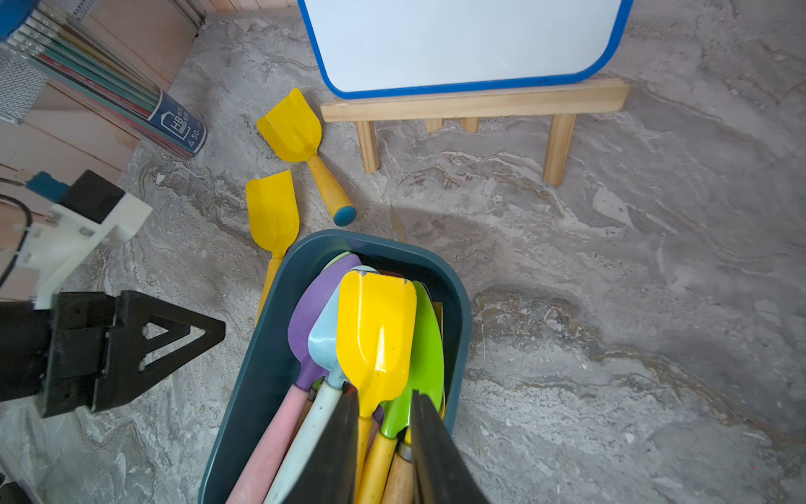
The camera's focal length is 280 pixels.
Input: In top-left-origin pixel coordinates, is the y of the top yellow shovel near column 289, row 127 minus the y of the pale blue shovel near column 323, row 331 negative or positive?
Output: Negative
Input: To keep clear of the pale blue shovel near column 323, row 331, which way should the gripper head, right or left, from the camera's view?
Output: Right
